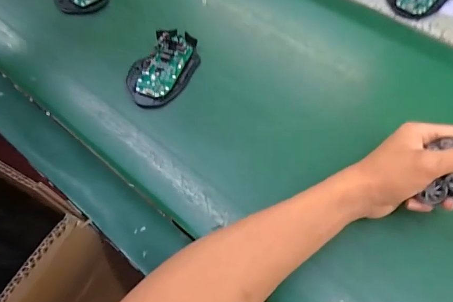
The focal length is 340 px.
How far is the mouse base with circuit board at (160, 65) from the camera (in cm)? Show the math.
Endpoints: (188, 33), (137, 105)
Actual size ≈ 11.2 cm
Size in pixels = √((188 − 137)² + (105 − 33)²) = 88 px
Distance from the camera = focal length × actual size ÷ size in pixels = 340 × 11.2 ÷ 88 = 43.3 cm
